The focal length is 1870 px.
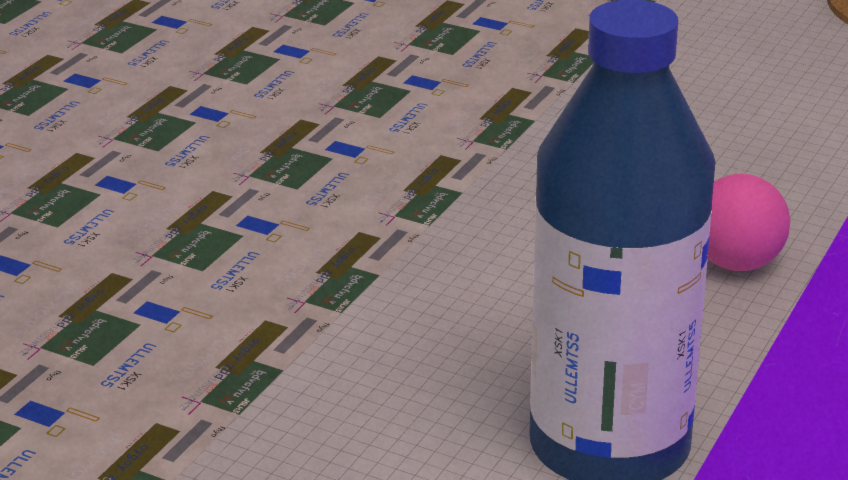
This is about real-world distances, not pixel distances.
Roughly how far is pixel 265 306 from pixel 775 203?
1.662 metres

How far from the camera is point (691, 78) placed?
38.76 inches

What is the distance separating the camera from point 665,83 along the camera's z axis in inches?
25.04

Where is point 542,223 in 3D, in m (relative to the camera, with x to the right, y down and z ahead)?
(0.042, -0.006, 0.663)

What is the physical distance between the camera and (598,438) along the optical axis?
68.9 centimetres

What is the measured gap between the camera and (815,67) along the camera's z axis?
994 mm

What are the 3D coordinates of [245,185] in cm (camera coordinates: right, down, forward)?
(-25.7, -7.8, 268.9)

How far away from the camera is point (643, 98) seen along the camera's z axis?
2.073 feet

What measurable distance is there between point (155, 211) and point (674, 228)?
6.691ft

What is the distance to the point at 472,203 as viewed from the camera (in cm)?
87.8

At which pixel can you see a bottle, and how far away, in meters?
(620,259), 0.647 meters

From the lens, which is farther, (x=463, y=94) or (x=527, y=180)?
(x=463, y=94)

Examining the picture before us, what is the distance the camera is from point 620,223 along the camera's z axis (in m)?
0.639

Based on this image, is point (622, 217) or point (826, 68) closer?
point (622, 217)

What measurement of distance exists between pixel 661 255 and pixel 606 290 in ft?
0.076

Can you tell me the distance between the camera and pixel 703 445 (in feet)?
2.371

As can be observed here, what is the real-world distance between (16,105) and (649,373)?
2.355 meters
